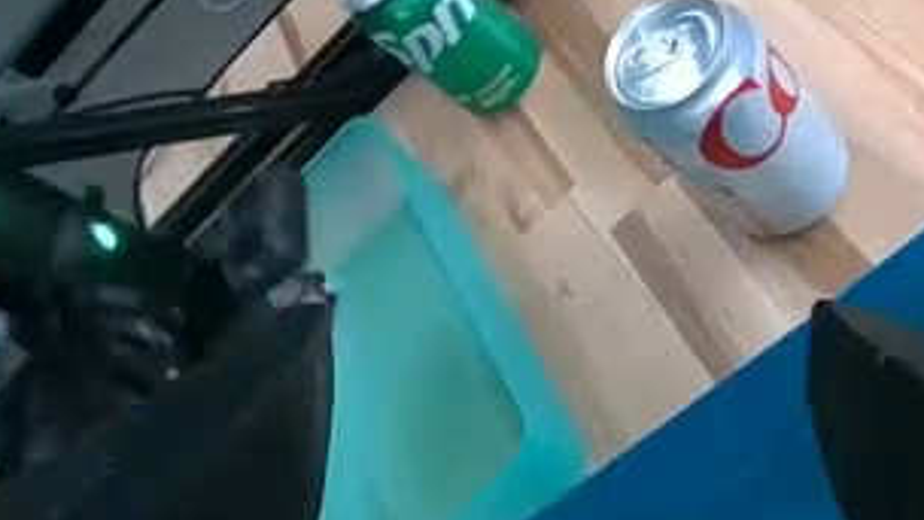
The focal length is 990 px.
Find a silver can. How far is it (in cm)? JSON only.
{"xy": [709, 95], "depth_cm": 37.6}
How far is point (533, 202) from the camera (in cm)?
56.9
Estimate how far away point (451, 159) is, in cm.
62.7
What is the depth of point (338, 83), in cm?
68.8
